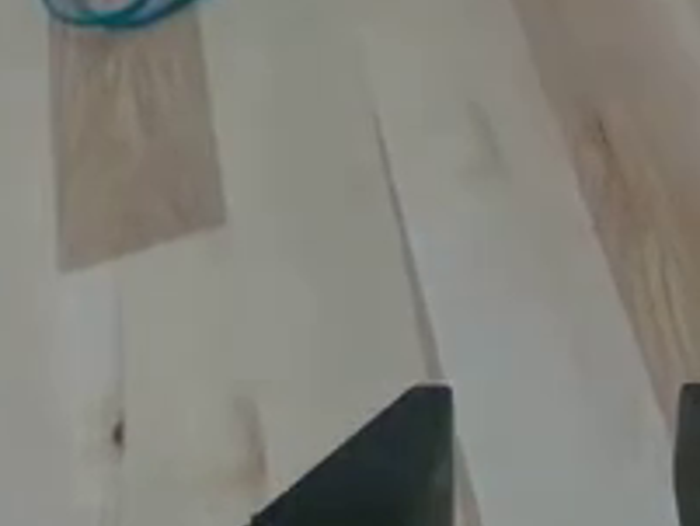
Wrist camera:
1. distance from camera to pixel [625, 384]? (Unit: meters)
0.247m
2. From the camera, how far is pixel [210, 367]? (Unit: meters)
0.277m
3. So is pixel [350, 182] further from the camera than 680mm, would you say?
nope
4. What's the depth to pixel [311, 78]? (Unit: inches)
12.3in
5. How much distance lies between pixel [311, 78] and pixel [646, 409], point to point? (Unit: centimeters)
13.2cm
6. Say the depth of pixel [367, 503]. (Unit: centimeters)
7.9cm
